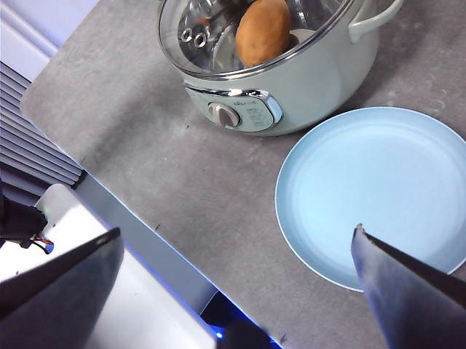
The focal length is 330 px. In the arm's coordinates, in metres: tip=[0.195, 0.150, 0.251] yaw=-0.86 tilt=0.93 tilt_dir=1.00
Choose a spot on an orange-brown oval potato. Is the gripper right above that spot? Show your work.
Orange-brown oval potato: at (262, 31)
Going straight down, the gripper lands at: (321, 309)
Gap right in the image ≈ -0.020 m
Gap up in the image ≈ 0.290 m
Image right, in the arm's axes = (cos(yaw), sin(yaw)) = (cos(-0.86), sin(-0.86)) = (0.652, -0.758)
Image up, in the arm's axes = (-sin(yaw), cos(yaw)) = (0.758, 0.652)
Move = gap right · image right + gap up · image up = -0.020 · (0.652, -0.758) + 0.290 · (0.758, 0.652) = (0.207, 0.204) m
Target = tip + move = (0.195, 0.150) + (0.207, 0.204) = (0.402, 0.354) m
Distance to move = √(0.207² + 0.204²) = 0.291 m
Lined up (within 0.02 m)? 0.291 ≥ 0.02, so no
